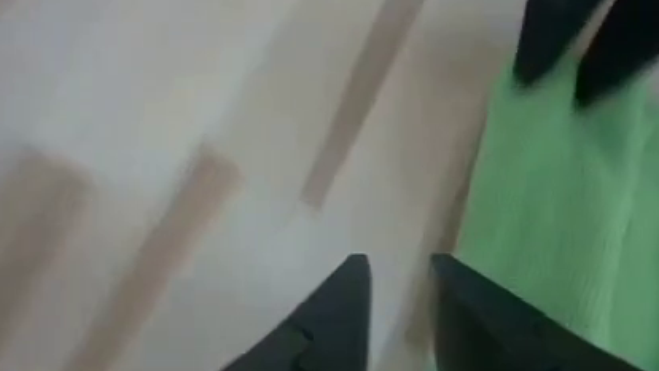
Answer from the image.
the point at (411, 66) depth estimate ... 8 inches.
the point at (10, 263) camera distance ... 6 inches.
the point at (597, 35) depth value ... 9 inches.
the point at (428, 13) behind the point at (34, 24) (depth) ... 2 inches.
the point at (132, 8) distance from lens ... 7 inches.
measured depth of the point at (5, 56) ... 6 inches.
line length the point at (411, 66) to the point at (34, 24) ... 5 inches.
